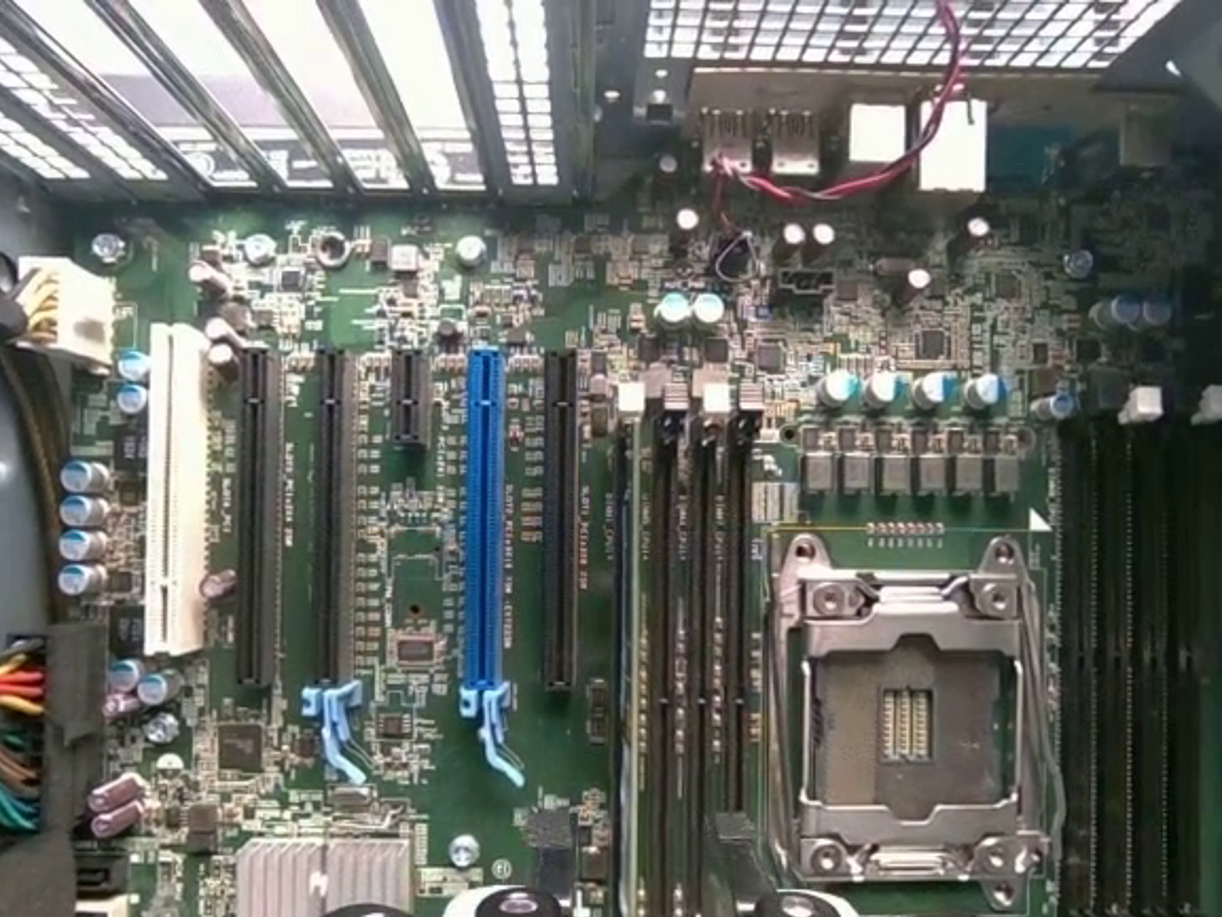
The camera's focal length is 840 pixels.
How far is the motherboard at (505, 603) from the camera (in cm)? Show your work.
Physical size ≈ 31.3 cm
Edges: (86, 617), (1208, 580)
Size in pixels = √((1208 - 86)² + (617 - 580)²) = 1123 px
Distance from the camera = focal length · physical size / size in pixels = 840 · 31.3 / 1123 = 23.4 cm
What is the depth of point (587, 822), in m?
0.229
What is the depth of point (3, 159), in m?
0.205
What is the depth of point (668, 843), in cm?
22.7
